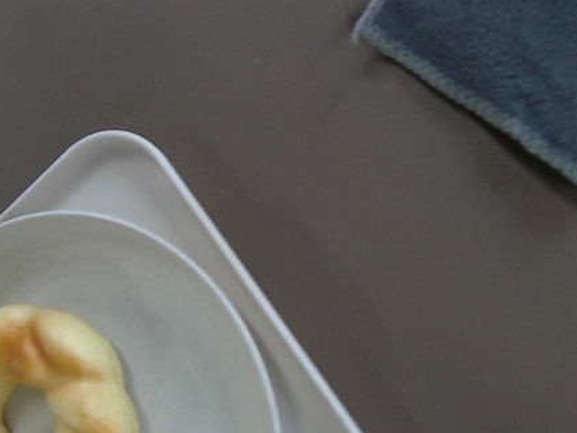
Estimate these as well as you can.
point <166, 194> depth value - 0.28 meters.
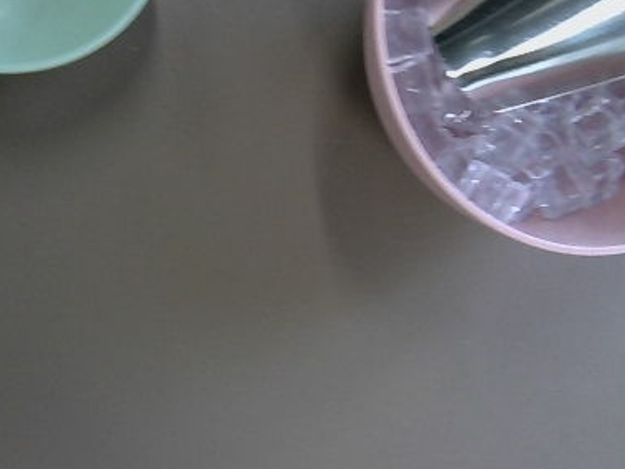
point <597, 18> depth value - 0.32 meters.
